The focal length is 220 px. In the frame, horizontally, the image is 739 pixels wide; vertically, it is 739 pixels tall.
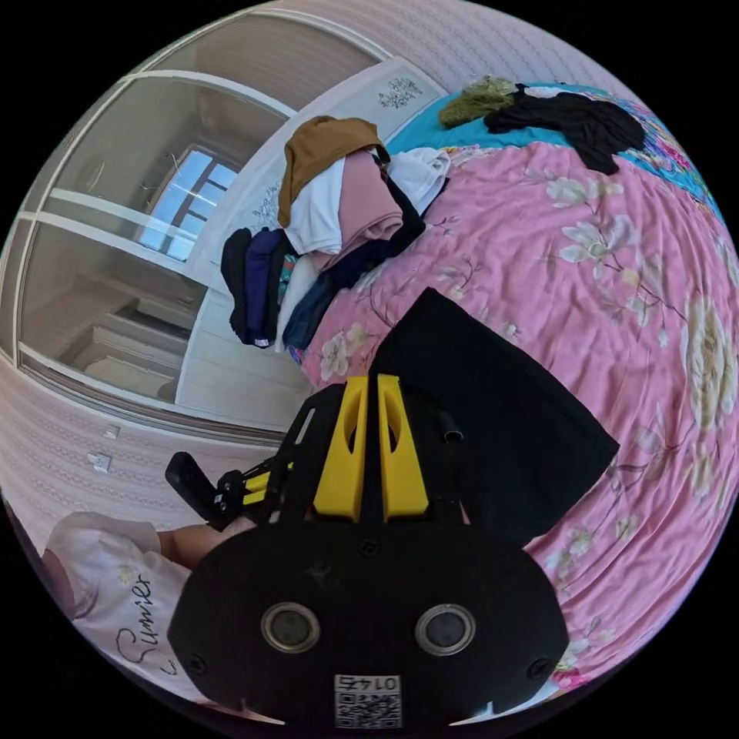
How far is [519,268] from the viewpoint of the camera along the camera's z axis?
386mm

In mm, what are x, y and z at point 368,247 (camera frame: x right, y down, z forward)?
(8, -445, 663)

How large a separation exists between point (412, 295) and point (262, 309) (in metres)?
0.611

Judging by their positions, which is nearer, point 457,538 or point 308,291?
point 457,538

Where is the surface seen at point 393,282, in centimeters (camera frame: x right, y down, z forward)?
(9.3, -31.9, 67.9)

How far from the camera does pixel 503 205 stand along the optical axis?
0.449m

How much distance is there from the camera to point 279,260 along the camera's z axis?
0.797m

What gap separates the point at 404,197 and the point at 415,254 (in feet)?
0.691

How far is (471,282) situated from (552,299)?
20.3cm

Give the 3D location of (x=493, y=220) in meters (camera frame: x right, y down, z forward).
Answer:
(0.373, -0.459, 0.466)

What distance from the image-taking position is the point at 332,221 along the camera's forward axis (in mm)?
556

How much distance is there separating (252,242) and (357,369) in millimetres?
750

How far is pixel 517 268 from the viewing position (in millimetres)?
391

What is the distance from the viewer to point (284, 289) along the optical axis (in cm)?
90.0

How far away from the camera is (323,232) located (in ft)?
1.903

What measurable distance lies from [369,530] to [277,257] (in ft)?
3.261

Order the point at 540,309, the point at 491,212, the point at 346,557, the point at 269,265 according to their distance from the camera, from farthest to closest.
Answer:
the point at 269,265
the point at 491,212
the point at 540,309
the point at 346,557

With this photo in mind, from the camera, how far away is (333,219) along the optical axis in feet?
1.812

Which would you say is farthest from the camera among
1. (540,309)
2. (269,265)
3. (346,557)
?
(269,265)

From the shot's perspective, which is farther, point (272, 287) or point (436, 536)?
point (272, 287)

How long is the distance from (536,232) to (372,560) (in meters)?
0.684

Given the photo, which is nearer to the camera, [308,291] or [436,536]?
[436,536]

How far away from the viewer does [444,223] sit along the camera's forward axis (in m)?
0.601
